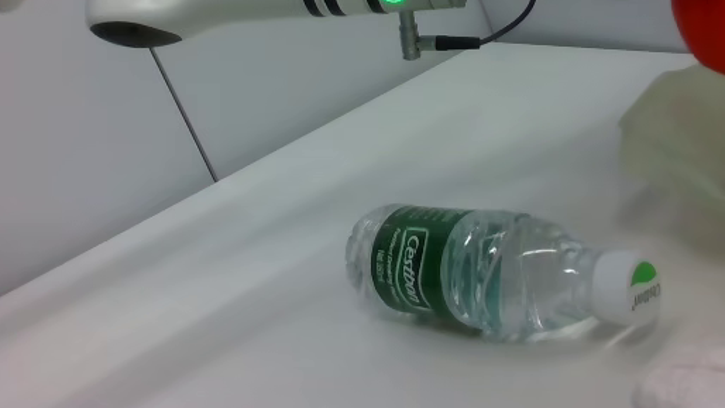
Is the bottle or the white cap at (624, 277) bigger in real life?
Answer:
The bottle.
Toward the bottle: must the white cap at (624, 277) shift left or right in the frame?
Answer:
Left.
